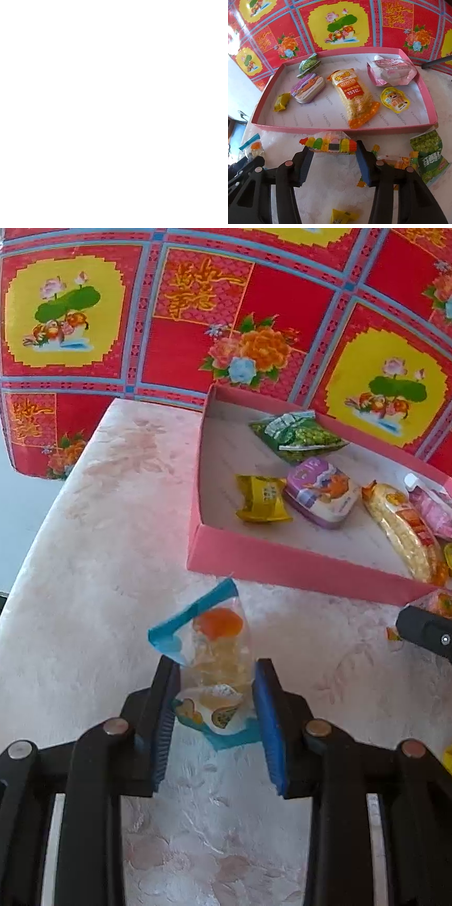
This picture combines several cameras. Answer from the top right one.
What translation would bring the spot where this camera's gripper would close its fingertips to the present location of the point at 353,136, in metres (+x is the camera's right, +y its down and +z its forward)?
(0.022, -0.010, 0.001)

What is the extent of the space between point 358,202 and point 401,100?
139 millimetres

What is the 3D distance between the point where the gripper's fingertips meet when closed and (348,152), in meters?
0.037

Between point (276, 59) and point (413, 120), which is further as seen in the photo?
point (276, 59)

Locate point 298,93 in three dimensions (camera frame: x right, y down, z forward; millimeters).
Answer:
(-69, -31, 166)

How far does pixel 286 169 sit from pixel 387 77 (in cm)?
15.2

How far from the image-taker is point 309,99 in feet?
0.545

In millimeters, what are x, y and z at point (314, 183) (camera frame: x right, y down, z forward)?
(-31, 89, 108)

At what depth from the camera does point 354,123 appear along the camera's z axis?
132mm

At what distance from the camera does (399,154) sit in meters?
0.109

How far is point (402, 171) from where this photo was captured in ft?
0.214

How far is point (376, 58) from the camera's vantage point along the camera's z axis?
0.190 metres

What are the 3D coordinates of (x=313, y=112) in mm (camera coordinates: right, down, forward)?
(-41, 0, 162)

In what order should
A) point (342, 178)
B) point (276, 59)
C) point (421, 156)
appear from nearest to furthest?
point (421, 156)
point (342, 178)
point (276, 59)

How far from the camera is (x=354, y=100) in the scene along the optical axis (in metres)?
0.135

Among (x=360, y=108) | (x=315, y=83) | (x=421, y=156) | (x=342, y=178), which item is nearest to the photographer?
(x=421, y=156)

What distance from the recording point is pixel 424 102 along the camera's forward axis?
119 mm

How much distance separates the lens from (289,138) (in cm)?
14.6

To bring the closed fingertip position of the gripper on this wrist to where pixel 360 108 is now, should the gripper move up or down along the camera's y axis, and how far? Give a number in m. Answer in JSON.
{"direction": "up", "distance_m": 0.046}

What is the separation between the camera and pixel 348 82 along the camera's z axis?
0.149 meters

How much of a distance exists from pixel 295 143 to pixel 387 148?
0.127 m

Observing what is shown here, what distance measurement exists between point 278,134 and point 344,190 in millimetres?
134

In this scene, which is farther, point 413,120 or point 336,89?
point 336,89

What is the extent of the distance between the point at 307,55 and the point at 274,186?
265 mm

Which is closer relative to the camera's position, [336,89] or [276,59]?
[336,89]

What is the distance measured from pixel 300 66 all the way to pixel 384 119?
197 mm

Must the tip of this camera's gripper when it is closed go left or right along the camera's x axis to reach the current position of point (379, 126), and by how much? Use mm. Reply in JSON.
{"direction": "right", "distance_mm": 57}
